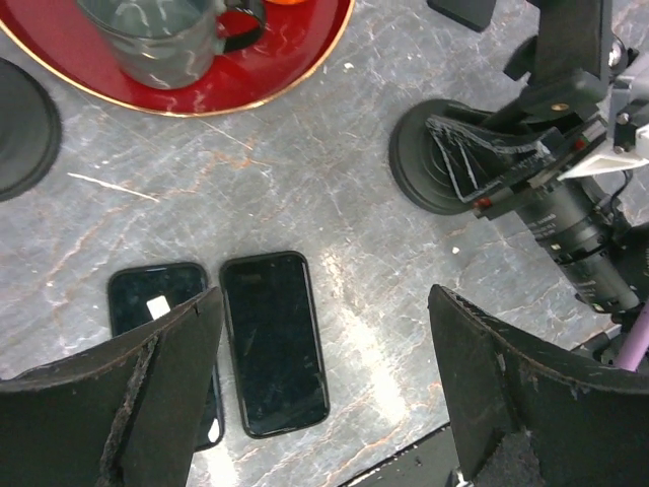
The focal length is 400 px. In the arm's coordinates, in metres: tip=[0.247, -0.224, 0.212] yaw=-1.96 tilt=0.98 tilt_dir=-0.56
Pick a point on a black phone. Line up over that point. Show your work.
Black phone: at (143, 293)
Spot straight below the gripper: (272, 285)
Gap right in the image ~ -0.101 m
Gap up in the image ~ -0.006 m
Image right, in the arm's axes = (cos(yaw), sin(yaw)) = (cos(-1.96), sin(-1.96)) = (-0.379, -0.925)
Image up, in the arm's axes = (-sin(yaw), cos(yaw)) = (0.925, -0.379)
Move = gap right * image right + gap up * image up = -0.101 * (-0.379, -0.925) + (-0.006) * (0.925, -0.379) = (0.033, 0.096) m
Goal = tip + move = (0.247, -0.224) + (0.033, 0.096) = (0.280, -0.128) m
Length of the move = sqrt(0.033**2 + 0.096**2) = 0.102 m
Lined up before the move (within 0.02 m)? 0.102 >= 0.02, so no
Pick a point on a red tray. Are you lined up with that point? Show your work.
Red tray: at (51, 29)
Spot straight below the gripper: (272, 285)
Gap right in the image ~ -0.173 m
Gap up in the image ~ 0.199 m
Image right, in the arm's axes = (cos(yaw), sin(yaw)) = (cos(-1.96), sin(-1.96)) = (-0.379, -0.925)
Image up, in the arm's axes = (-sin(yaw), cos(yaw)) = (0.925, -0.379)
Move = gap right * image right + gap up * image up = -0.173 * (-0.379, -0.925) + 0.199 * (0.925, -0.379) = (0.250, 0.085) m
Goal = tip + move = (0.247, -0.224) + (0.250, 0.085) = (0.497, -0.139) m
Length of the move = sqrt(0.250**2 + 0.085**2) = 0.264 m
Lined up (within 0.02 m)? 0.264 >= 0.02, so no
